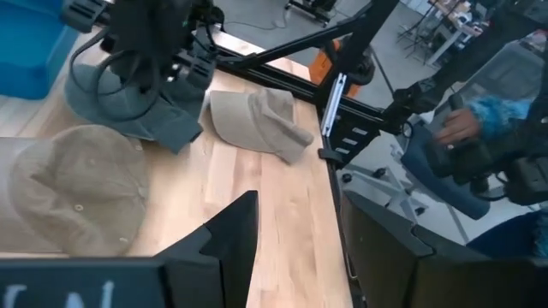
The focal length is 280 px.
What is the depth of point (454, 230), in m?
2.135
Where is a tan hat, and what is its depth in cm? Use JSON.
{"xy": [252, 115], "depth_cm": 52.4}
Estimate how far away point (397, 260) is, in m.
0.067
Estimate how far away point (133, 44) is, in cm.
30.6
